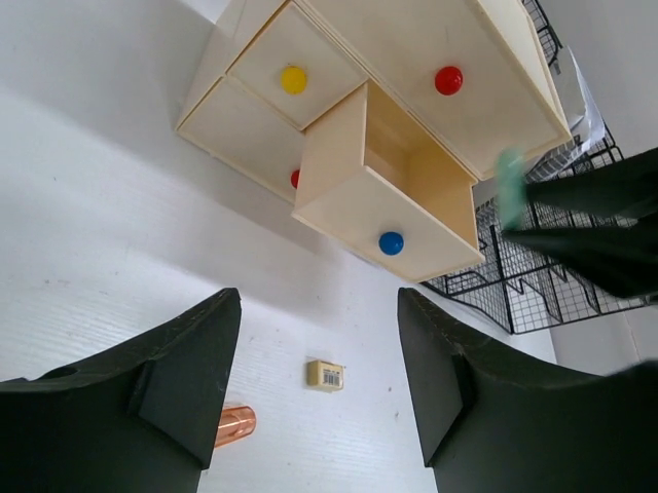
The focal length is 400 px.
1. From the camera's view, to which side is the gripper displaced from the small red knob at (448, 79), right or left?
Left
2. Seen from the camera, to align the gripper with the small red knob at (448, 79), should I move the gripper right or left?
Right
3. If you edit the photo so the small glossy blue round knob at (392, 241) and the yellow knob at (293, 77) trade places, would the yellow knob at (293, 77) then be on the left or right of the small glossy blue round knob at (392, 241)?
Right
4. A curtain drawn across the picture starting from the left side would cover which first, the yellow knob at (293, 77) or the small glossy blue round knob at (392, 241)?
The yellow knob
